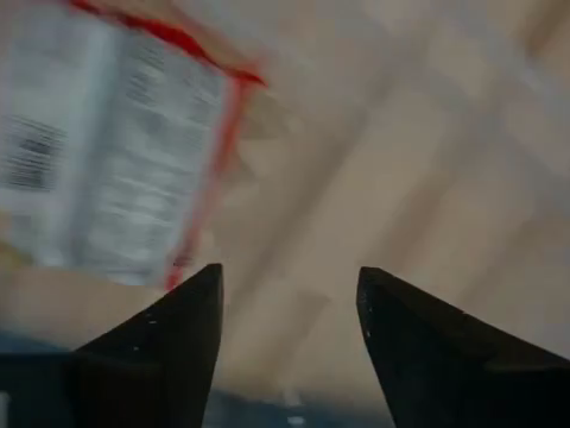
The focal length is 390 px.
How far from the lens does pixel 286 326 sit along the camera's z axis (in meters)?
0.266

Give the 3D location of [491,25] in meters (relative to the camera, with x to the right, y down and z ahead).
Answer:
(0.112, -0.102, 0.215)

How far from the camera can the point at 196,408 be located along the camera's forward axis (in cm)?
7.6

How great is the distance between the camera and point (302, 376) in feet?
0.938

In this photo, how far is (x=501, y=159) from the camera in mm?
249

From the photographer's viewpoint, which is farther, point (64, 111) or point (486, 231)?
point (486, 231)

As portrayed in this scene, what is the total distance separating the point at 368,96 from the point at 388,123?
0.020 metres

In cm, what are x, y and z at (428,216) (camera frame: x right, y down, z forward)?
(9.2, 0.2, 25.5)

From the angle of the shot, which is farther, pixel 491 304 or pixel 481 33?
pixel 491 304

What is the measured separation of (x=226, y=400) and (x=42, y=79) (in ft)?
0.782

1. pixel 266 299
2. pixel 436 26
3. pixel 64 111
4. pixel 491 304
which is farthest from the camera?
pixel 491 304

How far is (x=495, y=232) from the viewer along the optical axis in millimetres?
271

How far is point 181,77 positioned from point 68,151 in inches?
2.78

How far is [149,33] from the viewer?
0.595 feet

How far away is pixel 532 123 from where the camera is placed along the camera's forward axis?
0.799 ft

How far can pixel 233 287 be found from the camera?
24.5cm

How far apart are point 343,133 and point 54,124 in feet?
0.504

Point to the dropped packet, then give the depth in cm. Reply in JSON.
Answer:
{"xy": [99, 155], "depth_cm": 19.8}
